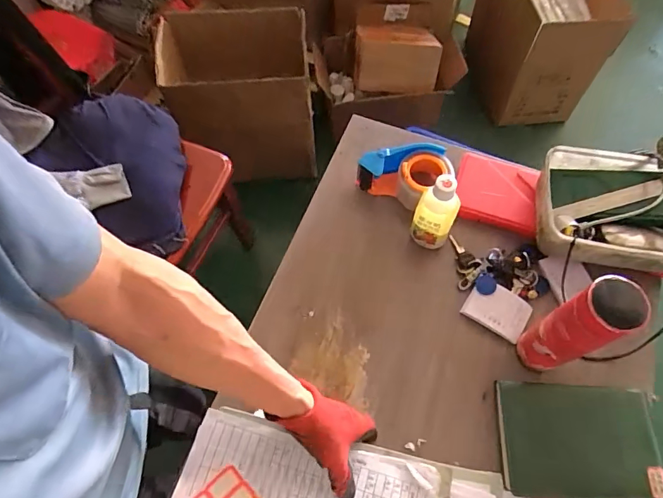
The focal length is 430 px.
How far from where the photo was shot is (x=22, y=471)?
25.9cm

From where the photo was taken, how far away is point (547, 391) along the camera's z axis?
582mm

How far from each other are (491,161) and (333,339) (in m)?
0.400

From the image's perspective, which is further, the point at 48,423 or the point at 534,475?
the point at 534,475

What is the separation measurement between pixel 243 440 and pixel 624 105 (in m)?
1.610

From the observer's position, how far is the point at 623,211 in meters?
0.613

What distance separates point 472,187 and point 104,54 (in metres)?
1.711

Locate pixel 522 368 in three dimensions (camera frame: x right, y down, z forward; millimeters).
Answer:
(277, 173, 607)

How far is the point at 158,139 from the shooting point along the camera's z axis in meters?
1.054

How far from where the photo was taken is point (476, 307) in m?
0.644

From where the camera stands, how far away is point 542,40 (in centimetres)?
117.2

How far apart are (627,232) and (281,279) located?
52.7 centimetres

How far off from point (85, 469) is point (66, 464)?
2.4cm

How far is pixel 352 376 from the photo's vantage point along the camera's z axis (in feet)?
2.067

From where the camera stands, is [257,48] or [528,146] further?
[528,146]

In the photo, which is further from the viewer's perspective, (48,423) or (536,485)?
(536,485)

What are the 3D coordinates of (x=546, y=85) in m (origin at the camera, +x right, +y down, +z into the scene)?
(0.662, -0.498, 1.298)

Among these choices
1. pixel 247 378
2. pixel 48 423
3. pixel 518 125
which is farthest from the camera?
pixel 518 125

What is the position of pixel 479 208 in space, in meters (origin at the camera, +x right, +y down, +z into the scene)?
(0.242, -0.065, 0.694)

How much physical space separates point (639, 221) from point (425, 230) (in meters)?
0.316

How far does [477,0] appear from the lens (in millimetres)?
1426

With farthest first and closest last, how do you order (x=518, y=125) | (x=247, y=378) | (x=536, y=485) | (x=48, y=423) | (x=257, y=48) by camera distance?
(x=518, y=125), (x=257, y=48), (x=536, y=485), (x=247, y=378), (x=48, y=423)

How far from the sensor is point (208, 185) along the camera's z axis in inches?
43.62
